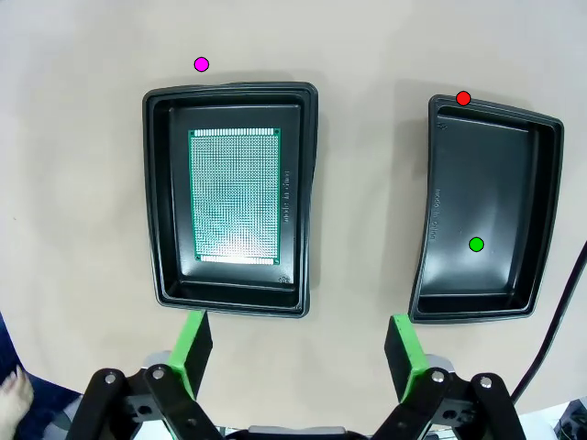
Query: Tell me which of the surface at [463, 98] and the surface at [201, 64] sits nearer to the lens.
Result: the surface at [463, 98]
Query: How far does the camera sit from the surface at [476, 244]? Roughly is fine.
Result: about 273 millimeters
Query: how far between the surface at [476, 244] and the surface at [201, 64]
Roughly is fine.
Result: about 295 millimeters
